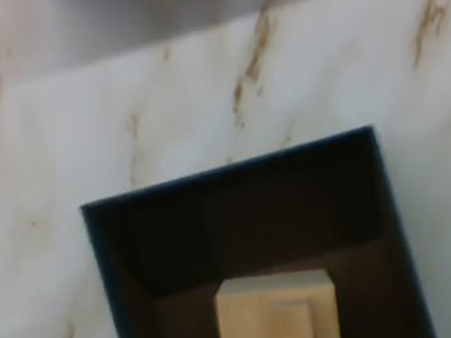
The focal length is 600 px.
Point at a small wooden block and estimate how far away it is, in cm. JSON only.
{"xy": [290, 316], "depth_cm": 27.6}
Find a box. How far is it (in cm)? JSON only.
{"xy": [288, 212], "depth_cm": 35.2}
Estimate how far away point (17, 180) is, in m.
0.356
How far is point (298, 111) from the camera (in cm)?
35.2
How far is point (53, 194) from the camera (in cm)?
35.6
